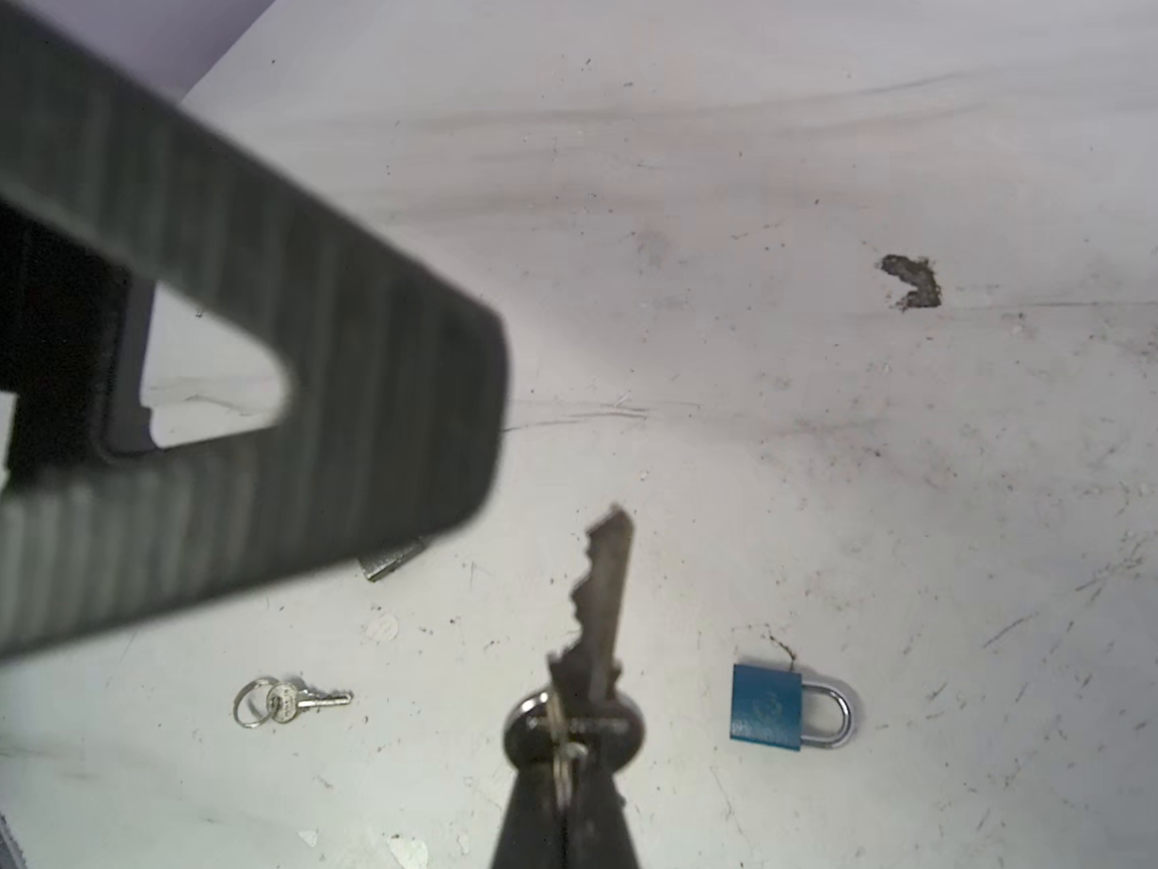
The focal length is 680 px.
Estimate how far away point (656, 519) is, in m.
0.292
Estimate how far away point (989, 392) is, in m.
0.276
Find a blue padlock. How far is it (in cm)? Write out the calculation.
Position in the image: (765, 694)
Edge pixels: (731, 701), (853, 719)
Apparent span = √((853 − 731)² + (719 − 701)²) = 123 px
Real span ≈ 4.4 cm
Distance from the camera = focal length × real span / apparent span = 680 × 4.4 / 123 = 24.3 cm
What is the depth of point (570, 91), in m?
0.412
